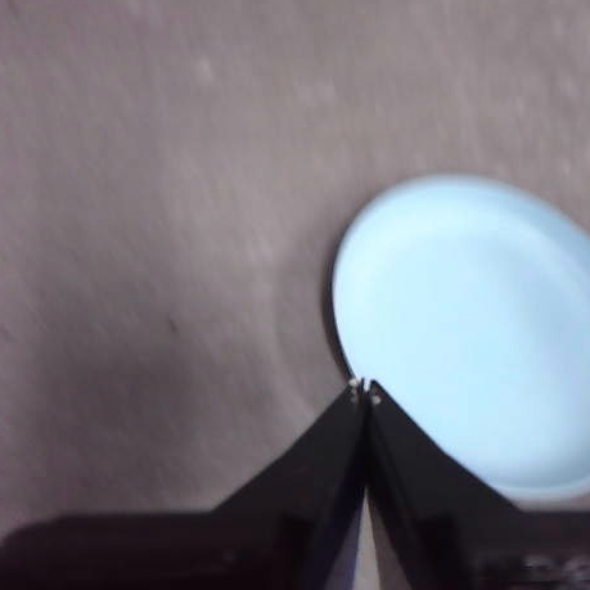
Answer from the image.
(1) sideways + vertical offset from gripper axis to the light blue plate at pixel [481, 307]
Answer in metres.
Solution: Shift 0.074 m to the right and 0.072 m down.
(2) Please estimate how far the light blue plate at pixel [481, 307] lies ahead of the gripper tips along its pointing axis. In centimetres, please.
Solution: It's 22.5 cm.
